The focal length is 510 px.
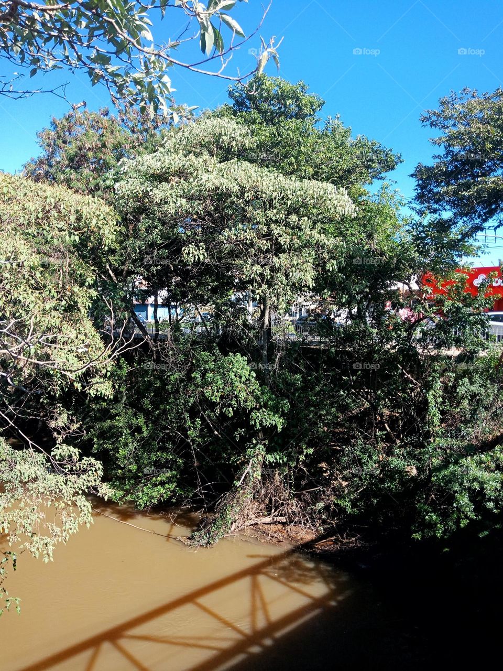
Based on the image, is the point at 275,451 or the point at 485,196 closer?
the point at 275,451

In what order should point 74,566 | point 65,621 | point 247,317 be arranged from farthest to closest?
point 247,317
point 74,566
point 65,621

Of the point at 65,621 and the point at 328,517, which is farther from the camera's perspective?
the point at 328,517

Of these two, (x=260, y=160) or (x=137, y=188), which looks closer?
(x=137, y=188)

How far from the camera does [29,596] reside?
5977mm

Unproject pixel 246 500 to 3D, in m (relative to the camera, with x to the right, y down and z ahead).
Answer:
(-0.07, 2.39, 7.37)

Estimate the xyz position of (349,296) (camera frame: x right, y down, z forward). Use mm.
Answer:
(1452, -572, 7586)

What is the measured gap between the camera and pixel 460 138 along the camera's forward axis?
11594mm

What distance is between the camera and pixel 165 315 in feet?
36.8

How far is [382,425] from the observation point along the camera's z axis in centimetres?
762

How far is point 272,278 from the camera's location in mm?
7453

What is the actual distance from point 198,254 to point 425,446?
417 cm

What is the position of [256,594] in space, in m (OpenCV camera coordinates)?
(0.06, 3.08, 6.06)

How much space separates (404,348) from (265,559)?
3.48 m

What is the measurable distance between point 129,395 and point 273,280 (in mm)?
3009

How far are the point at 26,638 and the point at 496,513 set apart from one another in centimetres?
508

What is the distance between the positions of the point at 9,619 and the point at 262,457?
3522 millimetres

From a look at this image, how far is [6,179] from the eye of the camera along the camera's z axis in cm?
630

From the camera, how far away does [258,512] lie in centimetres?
766

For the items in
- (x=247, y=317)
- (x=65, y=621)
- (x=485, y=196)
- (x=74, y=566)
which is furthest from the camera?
(x=485, y=196)

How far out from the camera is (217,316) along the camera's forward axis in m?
8.33

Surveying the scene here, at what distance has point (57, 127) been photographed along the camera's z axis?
17.1 meters

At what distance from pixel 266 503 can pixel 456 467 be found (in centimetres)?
305
